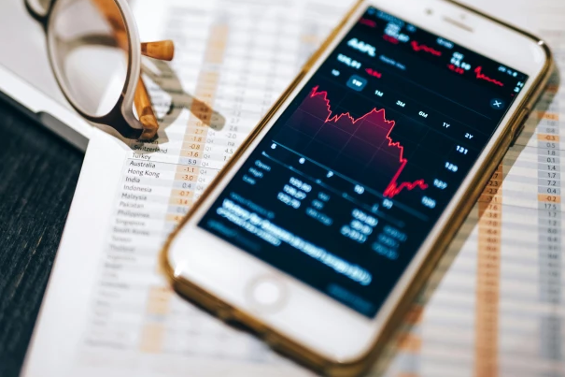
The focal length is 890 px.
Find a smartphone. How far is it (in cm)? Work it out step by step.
Position in the image: (360, 177)
Edges: (240, 323), (487, 17)
Span in the image = √((487 − 240)² + (323 − 17)²) = 393 px
Real span ≈ 13.5 cm
Depth = focal length × real span / span in the image = 890 × 13.5 / 393 = 30.6 cm
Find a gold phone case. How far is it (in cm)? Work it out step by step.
Position in the image: (434, 251)
Edges: (252, 332), (532, 35)
Span in the image = √((532 − 252)² + (332 − 35)²) = 408 px
Real span ≈ 13.2 cm
Depth = focal length × real span / span in the image = 890 × 13.2 / 408 = 28.8 cm
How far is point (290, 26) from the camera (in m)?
0.351
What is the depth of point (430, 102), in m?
0.319
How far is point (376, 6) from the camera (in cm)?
34.2
